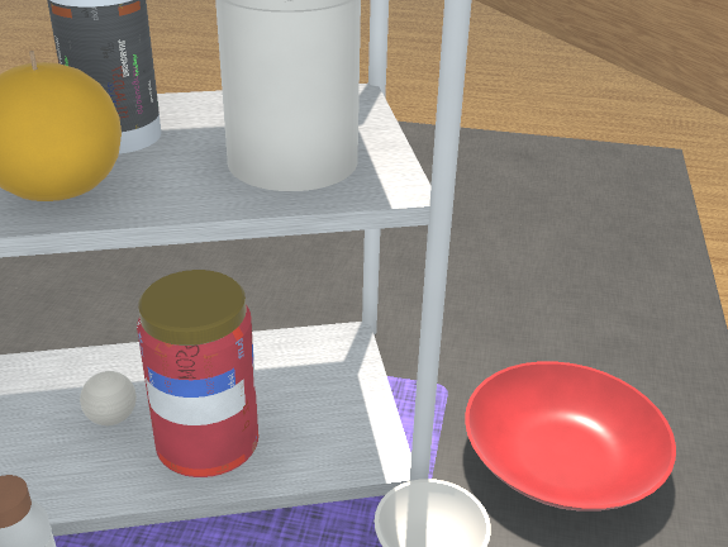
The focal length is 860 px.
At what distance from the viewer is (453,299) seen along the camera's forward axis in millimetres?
858

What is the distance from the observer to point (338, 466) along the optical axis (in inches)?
25.61

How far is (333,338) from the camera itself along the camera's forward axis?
780 mm

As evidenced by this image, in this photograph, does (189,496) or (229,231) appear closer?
(229,231)

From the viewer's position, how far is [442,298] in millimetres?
544

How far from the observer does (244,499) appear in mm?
622

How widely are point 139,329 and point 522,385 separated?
1.053 ft

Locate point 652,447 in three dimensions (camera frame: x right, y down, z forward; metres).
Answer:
(0.223, 0.134, 0.666)

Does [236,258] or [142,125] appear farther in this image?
[236,258]

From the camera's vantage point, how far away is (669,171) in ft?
3.618

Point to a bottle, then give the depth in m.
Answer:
(13,528), 0.509 m

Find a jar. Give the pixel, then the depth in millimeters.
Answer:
(199, 371), 575 millimeters

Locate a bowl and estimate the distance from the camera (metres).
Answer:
(570, 436), 0.696 metres

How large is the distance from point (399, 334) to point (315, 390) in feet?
0.397

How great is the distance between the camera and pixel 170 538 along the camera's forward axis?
0.607 m

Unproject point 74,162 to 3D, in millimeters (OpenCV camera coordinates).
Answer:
(-160, -61, 470)

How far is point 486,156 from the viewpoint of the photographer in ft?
3.703

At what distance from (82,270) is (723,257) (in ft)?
6.948

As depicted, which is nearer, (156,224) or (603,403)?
(156,224)

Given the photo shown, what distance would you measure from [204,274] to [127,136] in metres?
0.113
